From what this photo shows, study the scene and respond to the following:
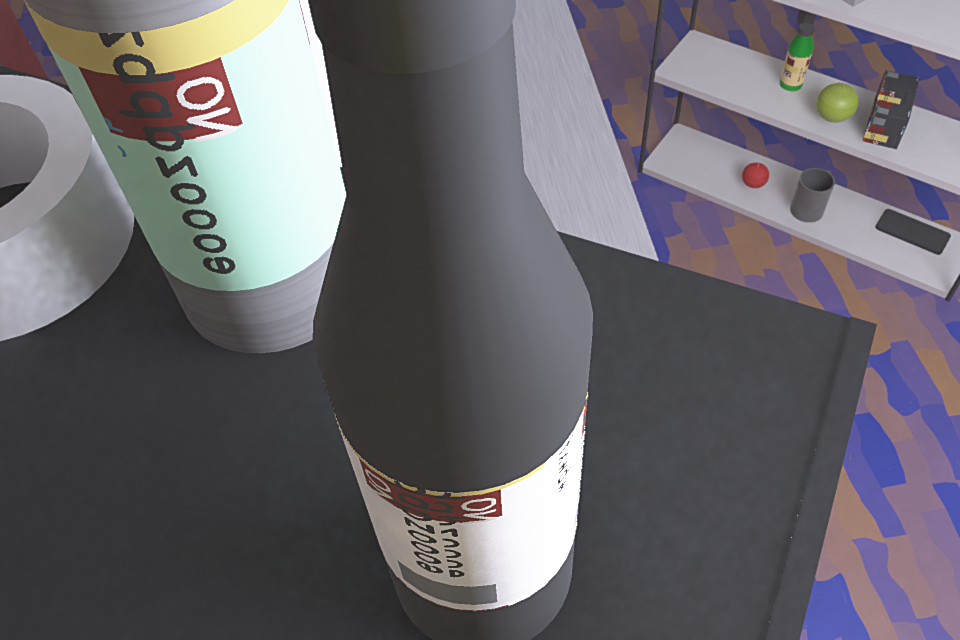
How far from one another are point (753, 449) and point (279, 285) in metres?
0.181

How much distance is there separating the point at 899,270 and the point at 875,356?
23.7 centimetres

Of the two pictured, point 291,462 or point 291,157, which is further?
point 291,462

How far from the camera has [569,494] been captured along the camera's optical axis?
0.229 meters

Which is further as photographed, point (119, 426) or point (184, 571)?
point (119, 426)

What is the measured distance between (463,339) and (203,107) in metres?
0.142

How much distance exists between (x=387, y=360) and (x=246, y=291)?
17.6 centimetres

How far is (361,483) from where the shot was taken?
222 mm

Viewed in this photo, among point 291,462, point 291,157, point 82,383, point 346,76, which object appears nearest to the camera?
point 346,76

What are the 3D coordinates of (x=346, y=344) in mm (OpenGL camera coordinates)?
(-26, -5, -175)

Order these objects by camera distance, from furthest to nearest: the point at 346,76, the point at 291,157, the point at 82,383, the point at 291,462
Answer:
the point at 82,383 > the point at 291,462 > the point at 291,157 > the point at 346,76

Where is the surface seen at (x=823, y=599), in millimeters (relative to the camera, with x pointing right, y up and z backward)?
(604, -491, -1601)

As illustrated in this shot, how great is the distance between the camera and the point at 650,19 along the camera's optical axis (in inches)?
102.73

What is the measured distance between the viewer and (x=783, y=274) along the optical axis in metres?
2.035

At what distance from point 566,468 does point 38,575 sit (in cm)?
20.3

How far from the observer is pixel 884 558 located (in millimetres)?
1639

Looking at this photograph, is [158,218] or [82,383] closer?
[158,218]

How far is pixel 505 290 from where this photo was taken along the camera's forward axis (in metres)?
0.162

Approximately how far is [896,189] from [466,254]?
226.8 cm

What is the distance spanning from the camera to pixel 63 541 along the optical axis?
318mm

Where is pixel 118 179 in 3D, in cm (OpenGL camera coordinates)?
(-12.0, 4.7, -30.2)

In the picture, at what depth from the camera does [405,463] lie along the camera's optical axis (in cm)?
18.8

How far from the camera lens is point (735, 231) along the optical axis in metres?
2.118
